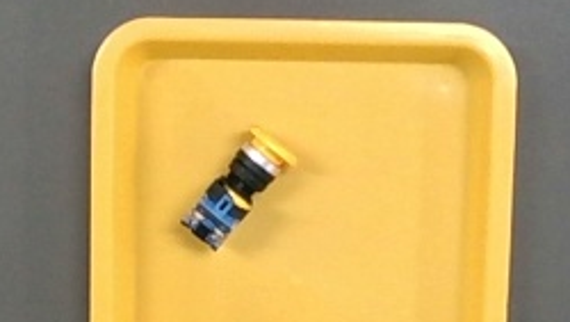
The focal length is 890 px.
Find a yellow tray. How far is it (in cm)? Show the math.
Pixel: (368, 259)
Edge pixels: (93, 275), (508, 284)
Apparent size = √((508 - 93)² + (284 - 275)²) = 415 px
Actual size ≈ 26.8 cm
Depth = focal length × actual size / apparent size = 890 × 26.8 / 415 = 57.5 cm
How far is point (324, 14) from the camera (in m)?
0.580
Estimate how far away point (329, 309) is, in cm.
59.3
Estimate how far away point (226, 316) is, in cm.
59.6
